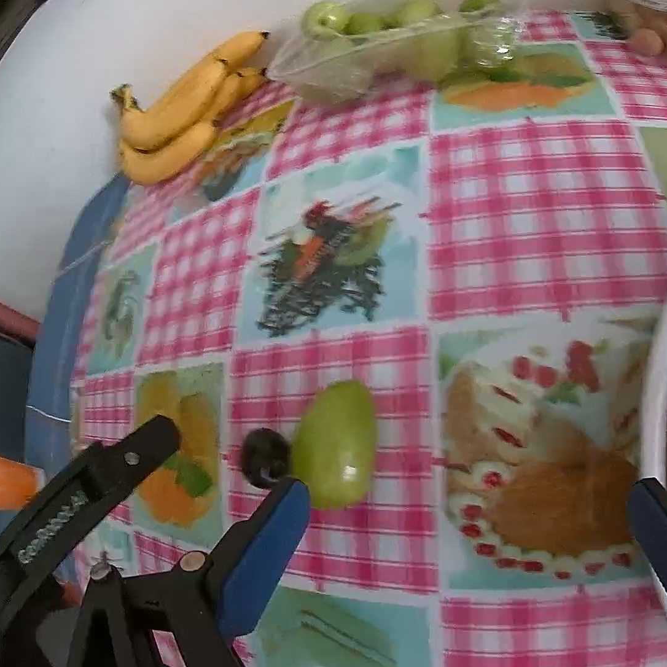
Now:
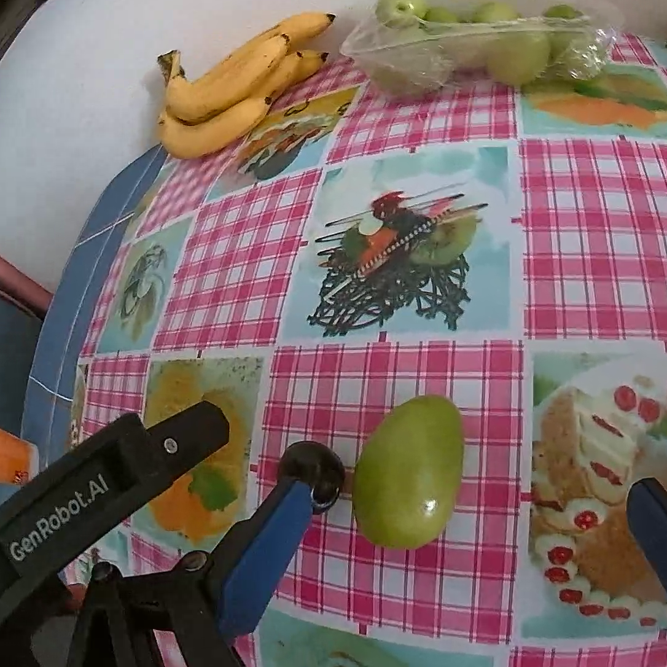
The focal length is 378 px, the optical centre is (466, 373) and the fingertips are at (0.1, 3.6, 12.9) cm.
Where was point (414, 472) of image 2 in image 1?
[336, 446]
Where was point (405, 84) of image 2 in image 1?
[330, 97]
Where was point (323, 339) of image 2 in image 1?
[270, 340]
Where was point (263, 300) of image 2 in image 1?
[221, 311]
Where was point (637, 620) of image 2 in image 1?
[552, 573]
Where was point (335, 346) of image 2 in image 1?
[279, 345]
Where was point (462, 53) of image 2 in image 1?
[374, 62]
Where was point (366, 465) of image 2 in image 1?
[301, 443]
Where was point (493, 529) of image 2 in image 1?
[411, 491]
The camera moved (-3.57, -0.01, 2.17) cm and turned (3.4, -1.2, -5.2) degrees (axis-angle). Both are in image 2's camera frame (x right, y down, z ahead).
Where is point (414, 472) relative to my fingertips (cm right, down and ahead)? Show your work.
Match in image 1: (336, 446)
Lens distortion: too large to triangulate
Depth by eye ≈ 11.6 cm
Right of the camera = (x - centre x) · depth / focal length = (414 - 466) · 11.6 / 378 = -1.6 cm
Down from the camera = (y - centre y) · depth / focal length = (472 - 373) · 11.6 / 378 = 3.0 cm
From the fingertips = (right, down, depth) - fingertips = (-1.6, 3.0, 11.6) - (0.1, 3.6, 12.9) = (-1.7, -0.6, -1.3) cm
If I closed now, would that point be between the fingertips? yes
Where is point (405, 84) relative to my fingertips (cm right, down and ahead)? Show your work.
Match in image 1: (330, 97)
Lens distortion: too large to triangulate
Depth by eye ≈ 19.9 cm
Right of the camera ≈ -4.1 cm
Down from the camera ≈ -19.7 cm
From the fingertips = (right, down, depth) - fingertips = (-4.1, -19.7, 19.9) - (0.1, 3.6, 12.9) = (-4.2, -23.3, 7.0) cm
If I closed now, would that point be between the fingertips? no
